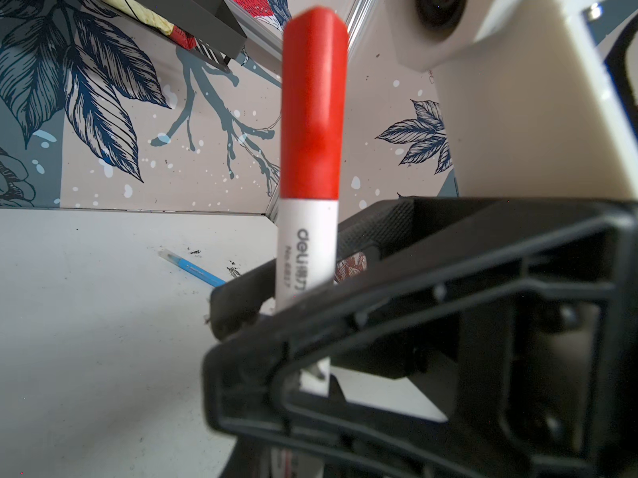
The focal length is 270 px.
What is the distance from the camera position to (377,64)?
2.344 feet

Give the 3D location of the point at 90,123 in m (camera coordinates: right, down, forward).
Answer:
(-0.411, -0.194, 0.446)

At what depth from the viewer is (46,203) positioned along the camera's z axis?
44.7cm

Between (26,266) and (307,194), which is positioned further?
(26,266)

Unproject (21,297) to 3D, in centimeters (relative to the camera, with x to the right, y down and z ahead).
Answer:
(-35.6, 6.6, 29.4)

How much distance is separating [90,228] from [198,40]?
0.35 m

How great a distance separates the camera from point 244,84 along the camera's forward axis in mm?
627

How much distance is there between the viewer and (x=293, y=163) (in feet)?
0.20

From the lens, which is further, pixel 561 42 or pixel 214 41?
pixel 214 41

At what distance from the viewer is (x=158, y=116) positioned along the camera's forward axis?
52.5cm

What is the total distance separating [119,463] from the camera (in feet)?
0.76

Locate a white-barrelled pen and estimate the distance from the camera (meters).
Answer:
(308, 248), 0.062 meters

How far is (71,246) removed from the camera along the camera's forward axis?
38.7cm

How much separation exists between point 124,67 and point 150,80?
0.05m

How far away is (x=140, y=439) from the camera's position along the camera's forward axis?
25.3cm

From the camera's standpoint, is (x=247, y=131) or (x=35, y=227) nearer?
(x=35, y=227)

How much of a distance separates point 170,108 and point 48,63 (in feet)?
0.63

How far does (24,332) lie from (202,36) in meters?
0.41
